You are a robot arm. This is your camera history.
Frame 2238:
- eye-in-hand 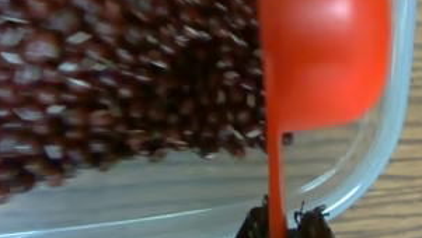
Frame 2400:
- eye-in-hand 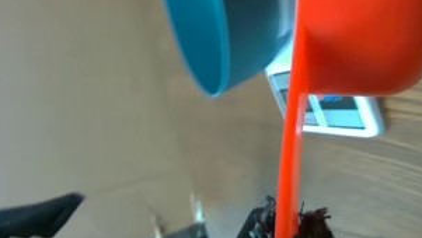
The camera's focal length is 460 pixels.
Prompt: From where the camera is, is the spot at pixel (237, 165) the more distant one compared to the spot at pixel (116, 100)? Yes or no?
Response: no

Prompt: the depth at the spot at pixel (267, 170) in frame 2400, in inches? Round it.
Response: about 25 in

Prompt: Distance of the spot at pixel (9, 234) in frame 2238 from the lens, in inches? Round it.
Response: about 8 in

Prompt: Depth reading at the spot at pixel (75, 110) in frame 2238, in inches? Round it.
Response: about 6 in

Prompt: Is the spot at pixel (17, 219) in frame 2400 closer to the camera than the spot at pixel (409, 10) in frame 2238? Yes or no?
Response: no

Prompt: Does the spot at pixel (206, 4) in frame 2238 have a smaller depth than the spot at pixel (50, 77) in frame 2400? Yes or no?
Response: yes

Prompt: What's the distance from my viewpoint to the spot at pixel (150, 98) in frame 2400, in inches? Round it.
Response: about 45 in

